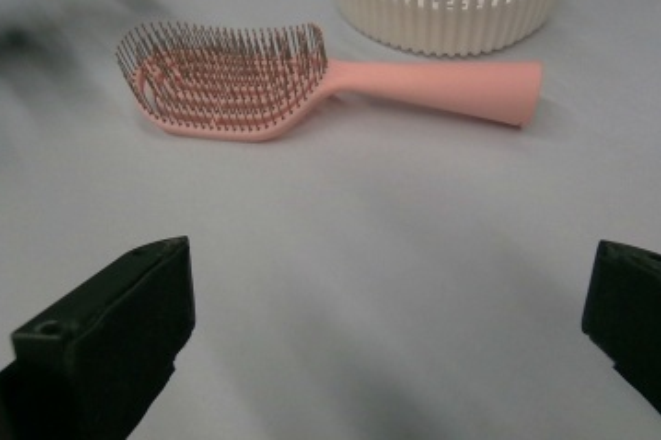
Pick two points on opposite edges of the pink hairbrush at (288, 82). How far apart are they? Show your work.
Physical size: about 22.2 cm
Edge pixels: (127, 80), (539, 86)
Size in the image = sqrt((539 - 127)^2 + (86 - 80)^2) = 412 px
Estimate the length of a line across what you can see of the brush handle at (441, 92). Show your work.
Physical size: about 10.1 cm
Edge pixels: (328, 90), (538, 94)
Size in the image = sqrt((538 - 328)^2 + (94 - 90)^2) = 210 px
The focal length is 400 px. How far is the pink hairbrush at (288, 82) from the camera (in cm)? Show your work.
Depth = focal length * physical size / size in the image = 400 * 22.2 / 412 = 21.6 cm
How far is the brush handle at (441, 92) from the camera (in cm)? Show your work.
Depth = focal length * physical size / size in the image = 400 * 10.1 / 210 = 19.2 cm
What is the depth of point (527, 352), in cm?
14.0
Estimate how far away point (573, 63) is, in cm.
22.5
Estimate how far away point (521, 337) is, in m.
0.143
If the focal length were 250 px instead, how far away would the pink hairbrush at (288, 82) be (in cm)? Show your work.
Depth = focal length * physical size / size in the image = 250 * 22.2 / 412 = 13.5 cm
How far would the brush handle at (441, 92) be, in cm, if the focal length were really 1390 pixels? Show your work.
Depth = focal length * physical size / size in the image = 1390 * 10.1 / 210 = 66.9 cm
